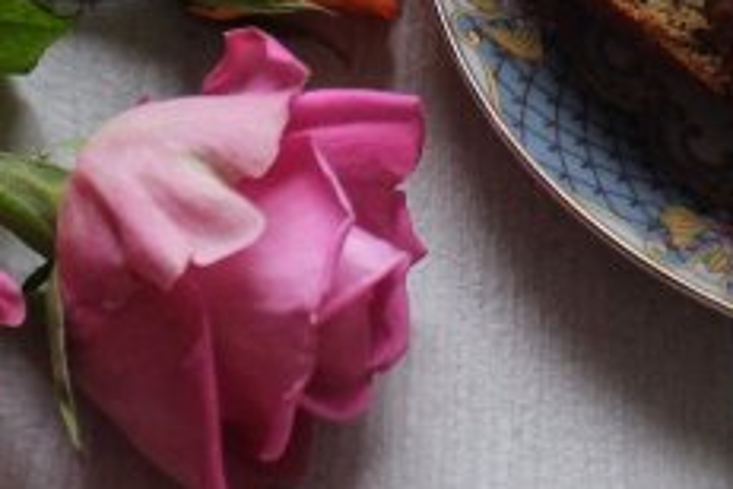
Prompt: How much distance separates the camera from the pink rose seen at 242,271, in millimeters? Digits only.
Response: 438

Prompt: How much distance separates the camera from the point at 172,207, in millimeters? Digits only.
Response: 441

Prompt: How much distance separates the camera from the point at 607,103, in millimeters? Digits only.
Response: 506

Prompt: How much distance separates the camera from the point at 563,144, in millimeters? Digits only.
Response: 498

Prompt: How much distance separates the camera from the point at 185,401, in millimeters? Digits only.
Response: 444

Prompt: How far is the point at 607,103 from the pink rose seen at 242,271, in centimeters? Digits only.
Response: 9.1

